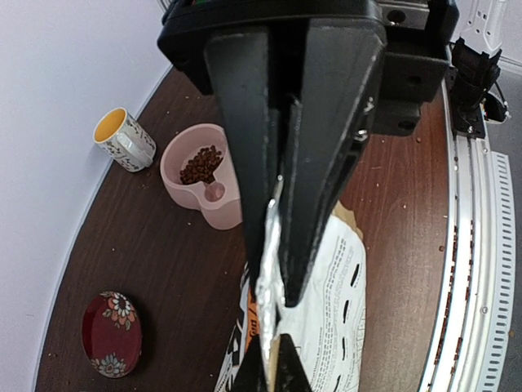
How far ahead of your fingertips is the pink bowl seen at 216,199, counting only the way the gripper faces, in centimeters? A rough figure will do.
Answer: That'd be 32 cm.
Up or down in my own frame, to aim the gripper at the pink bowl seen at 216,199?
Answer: Move down.
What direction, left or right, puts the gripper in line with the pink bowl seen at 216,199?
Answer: Pretty sure it's left.
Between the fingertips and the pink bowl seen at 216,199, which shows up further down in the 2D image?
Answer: The fingertips are further down in the 2D image.
